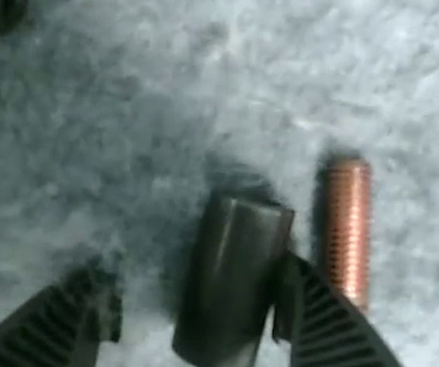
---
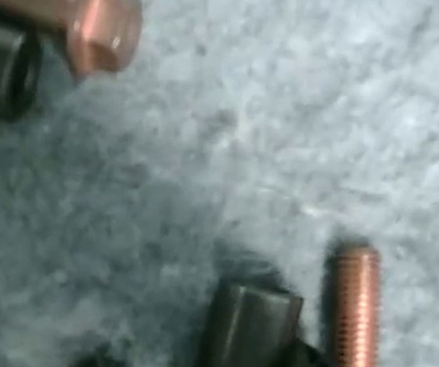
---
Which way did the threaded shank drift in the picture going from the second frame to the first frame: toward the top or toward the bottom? Toward the top.
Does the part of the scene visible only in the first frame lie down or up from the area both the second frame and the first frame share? Down.
